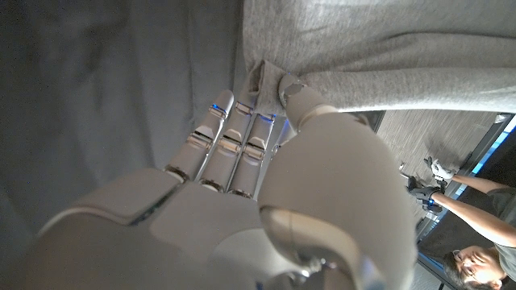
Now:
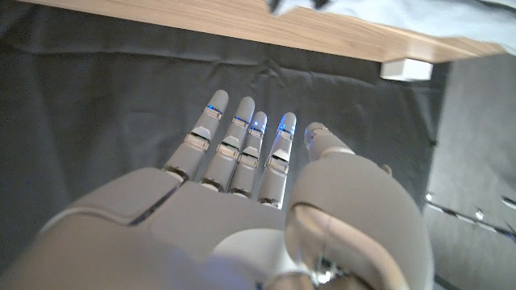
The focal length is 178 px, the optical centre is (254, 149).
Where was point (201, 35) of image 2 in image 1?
out of view
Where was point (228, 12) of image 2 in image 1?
out of view
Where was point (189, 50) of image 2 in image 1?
out of view
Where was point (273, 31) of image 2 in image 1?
out of view
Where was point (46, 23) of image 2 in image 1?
out of view
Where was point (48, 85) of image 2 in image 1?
out of view
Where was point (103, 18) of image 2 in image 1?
out of view
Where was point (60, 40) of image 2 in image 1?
out of view
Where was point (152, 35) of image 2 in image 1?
out of view
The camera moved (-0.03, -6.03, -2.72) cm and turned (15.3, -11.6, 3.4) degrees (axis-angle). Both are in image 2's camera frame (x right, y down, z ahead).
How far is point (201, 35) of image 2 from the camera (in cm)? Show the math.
In image 1: out of view, so can't triangulate
Depth by eye: about 33.7 cm
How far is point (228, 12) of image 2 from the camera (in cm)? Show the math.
In image 1: out of view, so can't triangulate
Depth by eye: about 23.8 cm
